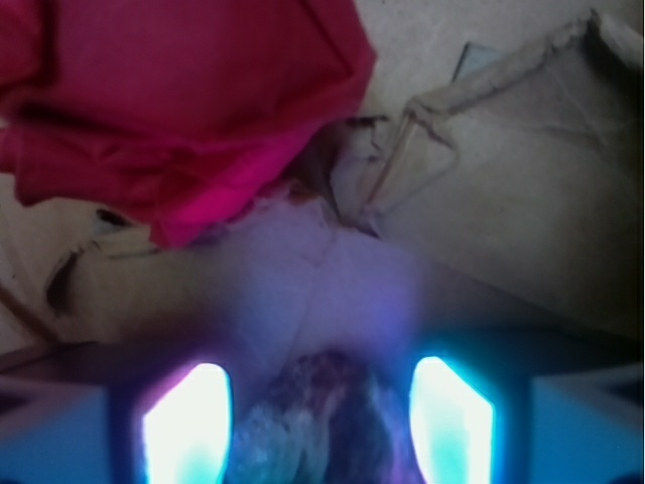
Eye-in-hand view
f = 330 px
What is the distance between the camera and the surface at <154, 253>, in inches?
2.8 inches.
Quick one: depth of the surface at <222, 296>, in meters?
0.072 meters.
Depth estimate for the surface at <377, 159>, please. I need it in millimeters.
61 millimeters.
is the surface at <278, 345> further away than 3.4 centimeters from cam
Yes.
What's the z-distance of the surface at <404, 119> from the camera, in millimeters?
59 millimeters.
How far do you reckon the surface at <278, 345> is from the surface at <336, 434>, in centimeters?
2.1 centimeters.
